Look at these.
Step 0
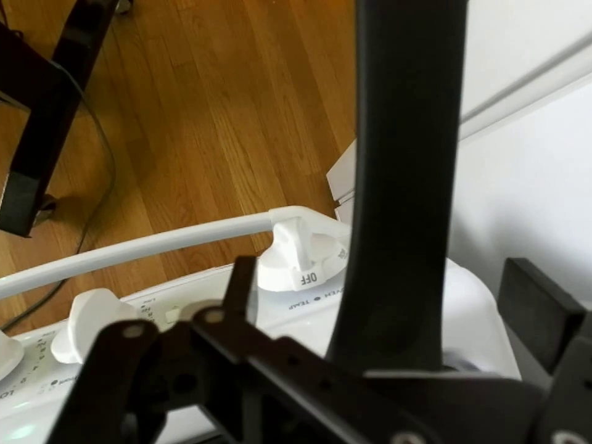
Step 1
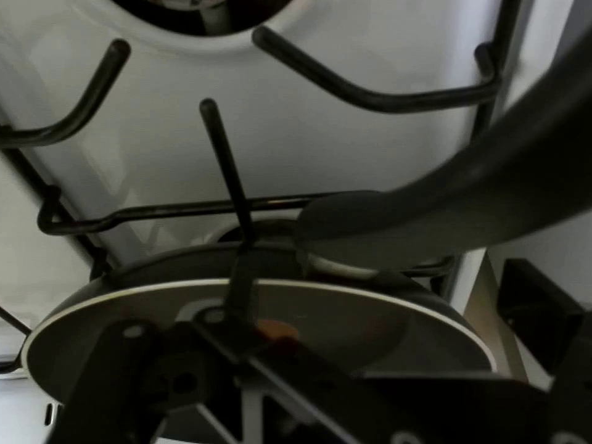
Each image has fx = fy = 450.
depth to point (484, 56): 0.179 m
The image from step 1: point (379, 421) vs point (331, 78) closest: point (379, 421)
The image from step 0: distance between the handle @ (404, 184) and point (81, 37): 1.102 m
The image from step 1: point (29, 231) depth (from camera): 0.269 m
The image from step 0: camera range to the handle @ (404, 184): 0.136 m
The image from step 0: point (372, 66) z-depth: 0.127 m
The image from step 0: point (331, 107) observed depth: 1.231 m
